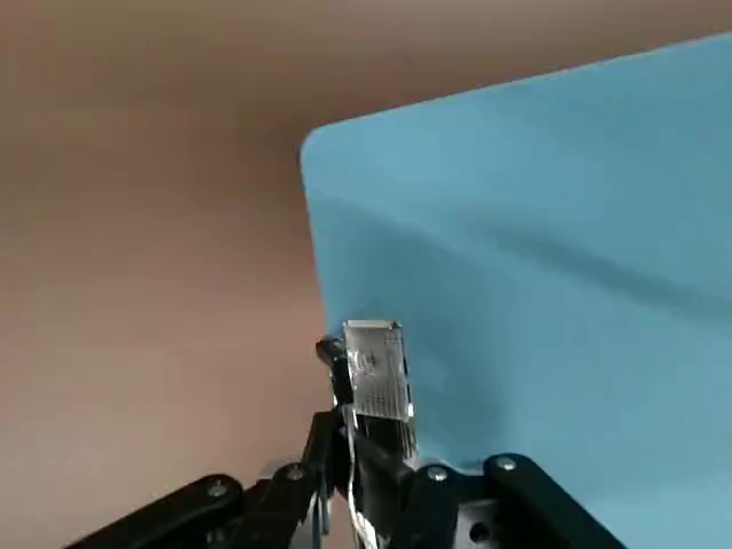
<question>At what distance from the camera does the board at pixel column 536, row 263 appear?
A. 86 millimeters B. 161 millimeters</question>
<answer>B</answer>
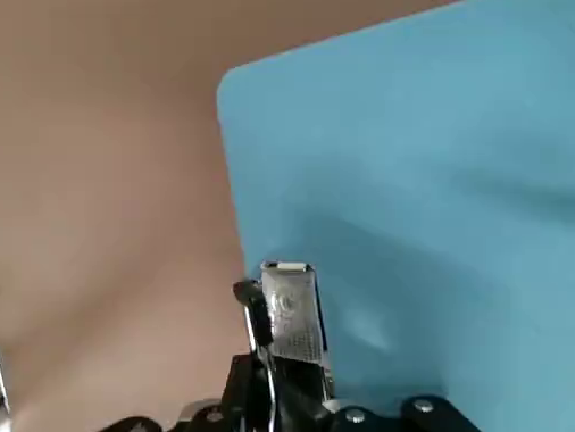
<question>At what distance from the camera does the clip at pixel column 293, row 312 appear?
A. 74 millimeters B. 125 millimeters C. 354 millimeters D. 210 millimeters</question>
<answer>B</answer>
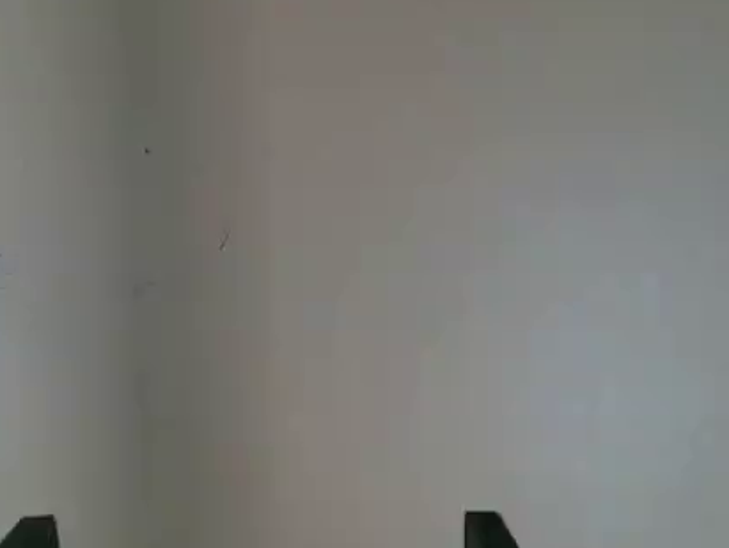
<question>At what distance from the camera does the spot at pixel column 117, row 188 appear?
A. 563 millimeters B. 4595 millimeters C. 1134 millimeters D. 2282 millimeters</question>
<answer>A</answer>
